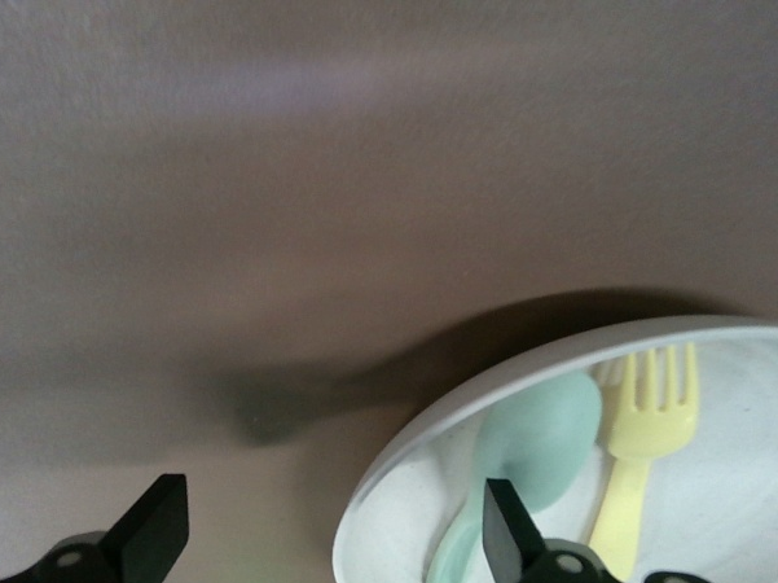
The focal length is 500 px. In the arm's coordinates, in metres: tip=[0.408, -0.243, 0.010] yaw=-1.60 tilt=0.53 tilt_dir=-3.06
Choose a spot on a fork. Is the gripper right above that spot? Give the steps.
Fork: pixel (644, 430)
Going straight down, the gripper lands at: (336, 506)
Error right in the image: about 0.099 m
Error up in the image: about 0.023 m
Image right, in the arm's axes = (cos(yaw), sin(yaw)) = (cos(-1.60), sin(-1.60)) = (-0.029, -1.000)
Image up, in the arm's axes = (-sin(yaw), cos(yaw)) = (1.000, -0.029)
Move = error right * image right + error up * image up = 0.099 * (-0.029, -1.000) + 0.023 * (1.000, -0.029) = (0.020, -0.100) m
Target = tip + move = (0.408, -0.243) + (0.020, -0.100) = (0.428, -0.343) m
Length of the move = sqrt(0.020^2 + (-0.100)^2) = 0.102 m
Lined up (within 0.02 m)? 0.102 >= 0.02, so no
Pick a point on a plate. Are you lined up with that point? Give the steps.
Plate: pixel (710, 511)
Going straight down, the gripper lands at: (336, 506)
Error right in the image: about 0.160 m
Error up in the image: about -0.050 m
Image right, in the arm's axes = (cos(yaw), sin(yaw)) = (cos(-1.60), sin(-1.60)) = (-0.029, -1.000)
Image up, in the arm's axes = (-sin(yaw), cos(yaw)) = (1.000, -0.029)
Move = error right * image right + error up * image up = 0.160 * (-0.029, -1.000) + (-0.050) * (1.000, -0.029) = (-0.055, -0.159) m
Target = tip + move = (0.408, -0.243) + (-0.055, -0.159) = (0.353, -0.402) m
Length of the move = sqrt((-0.055)^2 + (-0.159)^2) = 0.168 m
Lined up (within 0.02 m)? 0.168 >= 0.02, so no
